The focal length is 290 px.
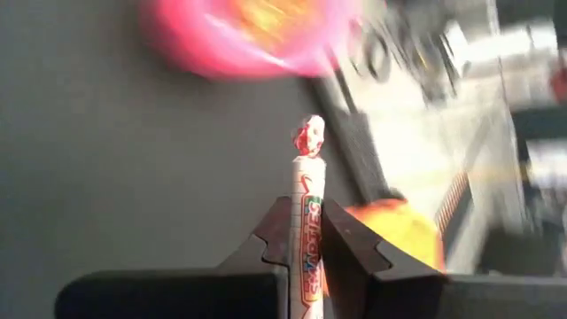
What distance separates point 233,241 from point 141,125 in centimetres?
14.6

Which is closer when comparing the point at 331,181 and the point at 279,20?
the point at 279,20

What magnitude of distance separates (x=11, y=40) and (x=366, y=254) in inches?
10.05

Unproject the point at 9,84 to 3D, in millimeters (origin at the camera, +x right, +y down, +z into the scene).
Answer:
(-182, -50, 188)

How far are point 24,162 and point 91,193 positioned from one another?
0.148 ft

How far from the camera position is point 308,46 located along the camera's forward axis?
0.819ft

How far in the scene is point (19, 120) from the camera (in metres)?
0.19

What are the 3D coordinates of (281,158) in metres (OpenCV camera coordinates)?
(-0.004, -0.003, 0.348)

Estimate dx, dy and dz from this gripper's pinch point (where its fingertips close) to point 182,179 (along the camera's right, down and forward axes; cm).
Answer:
(-10.6, -0.1, 15.7)

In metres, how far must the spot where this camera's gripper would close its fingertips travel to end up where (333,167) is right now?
0.31

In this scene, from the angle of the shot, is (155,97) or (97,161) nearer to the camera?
(97,161)

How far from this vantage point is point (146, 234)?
24.4cm

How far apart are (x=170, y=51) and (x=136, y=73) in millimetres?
34

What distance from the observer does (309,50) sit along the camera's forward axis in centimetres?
24.5

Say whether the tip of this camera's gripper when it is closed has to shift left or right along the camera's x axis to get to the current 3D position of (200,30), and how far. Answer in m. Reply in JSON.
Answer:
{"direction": "left", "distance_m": 0.067}

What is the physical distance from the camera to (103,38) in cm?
22.3

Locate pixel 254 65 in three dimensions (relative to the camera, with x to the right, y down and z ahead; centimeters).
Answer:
(-2.1, -6.5, 19.6)

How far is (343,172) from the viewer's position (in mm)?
429

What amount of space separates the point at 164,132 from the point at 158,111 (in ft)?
0.06

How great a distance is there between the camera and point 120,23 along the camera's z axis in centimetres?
23.1

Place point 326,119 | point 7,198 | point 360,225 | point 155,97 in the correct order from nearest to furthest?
point 360,225, point 7,198, point 155,97, point 326,119

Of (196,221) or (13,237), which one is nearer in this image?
(13,237)

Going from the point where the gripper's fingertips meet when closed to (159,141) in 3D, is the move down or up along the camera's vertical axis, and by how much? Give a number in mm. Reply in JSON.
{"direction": "up", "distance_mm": 35}

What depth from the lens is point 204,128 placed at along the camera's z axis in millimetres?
281

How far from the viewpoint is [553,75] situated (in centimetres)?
213.1

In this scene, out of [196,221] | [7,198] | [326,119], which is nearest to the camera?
[7,198]

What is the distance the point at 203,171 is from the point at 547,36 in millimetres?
2819
